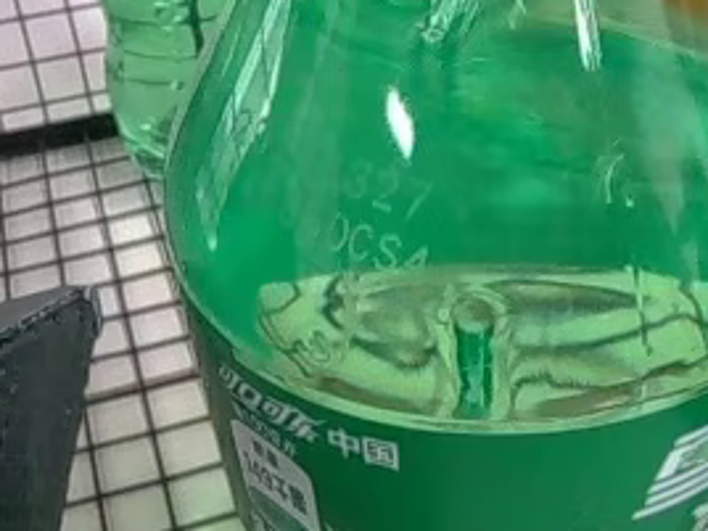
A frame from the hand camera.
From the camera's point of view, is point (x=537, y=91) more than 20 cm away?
nope
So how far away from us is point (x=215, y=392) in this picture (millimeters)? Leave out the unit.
97
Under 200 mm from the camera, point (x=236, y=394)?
yep
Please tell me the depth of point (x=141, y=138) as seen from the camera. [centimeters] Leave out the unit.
26.1
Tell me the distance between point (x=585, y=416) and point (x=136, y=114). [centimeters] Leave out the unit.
19.5
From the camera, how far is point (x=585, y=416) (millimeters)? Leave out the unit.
80
